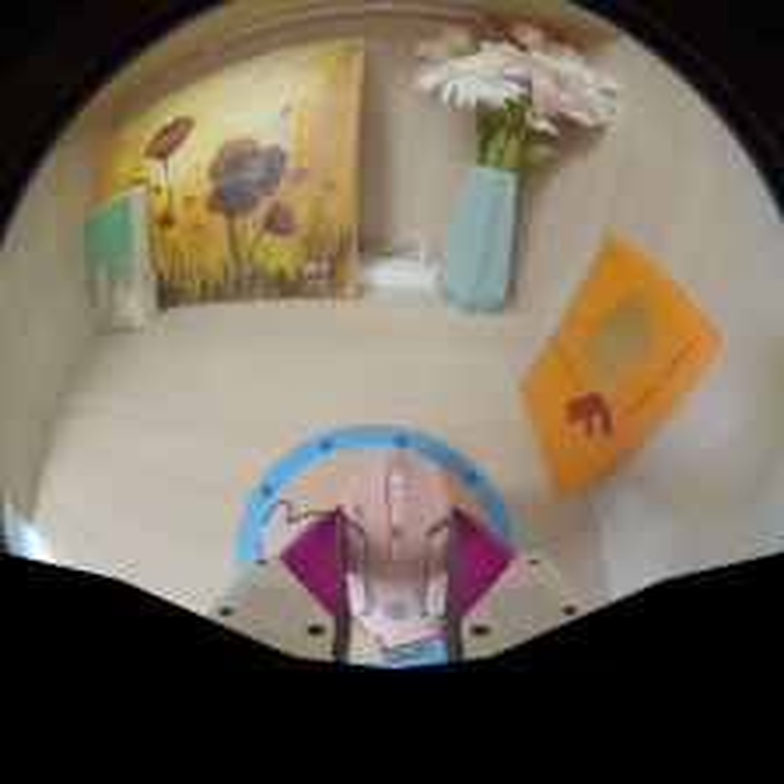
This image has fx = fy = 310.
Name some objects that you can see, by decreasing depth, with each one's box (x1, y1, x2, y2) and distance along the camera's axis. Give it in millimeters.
1. white power strip: [357, 256, 438, 287]; 416 mm
2. teal vase: [438, 164, 518, 315]; 323 mm
3. round blue mouse pad: [234, 427, 514, 668]; 235 mm
4. orange book: [522, 234, 721, 497]; 163 mm

